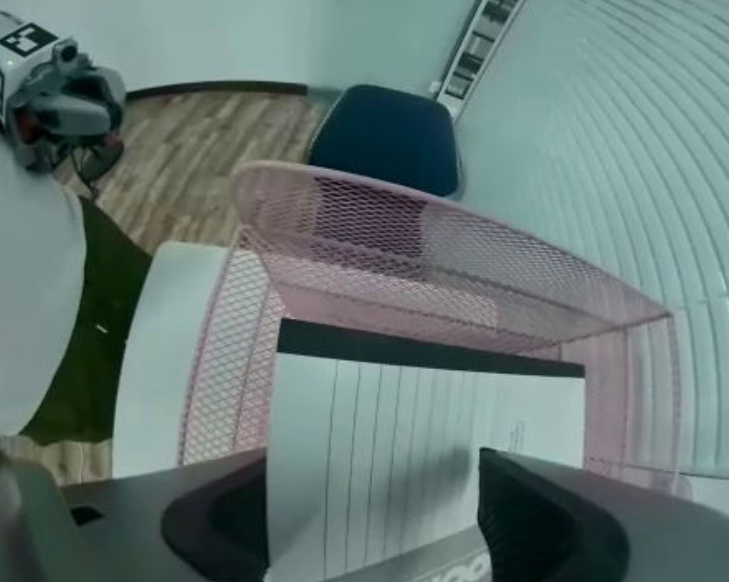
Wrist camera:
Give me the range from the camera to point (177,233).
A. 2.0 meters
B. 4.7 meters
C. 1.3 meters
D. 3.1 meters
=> C
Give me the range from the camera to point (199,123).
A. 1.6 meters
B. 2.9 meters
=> A
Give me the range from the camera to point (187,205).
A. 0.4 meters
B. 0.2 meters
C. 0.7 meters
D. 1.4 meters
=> D
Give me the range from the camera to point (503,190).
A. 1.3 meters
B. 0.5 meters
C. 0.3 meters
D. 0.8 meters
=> B
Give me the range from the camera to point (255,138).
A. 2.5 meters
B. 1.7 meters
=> B
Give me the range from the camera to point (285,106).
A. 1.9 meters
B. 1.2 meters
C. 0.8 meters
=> A
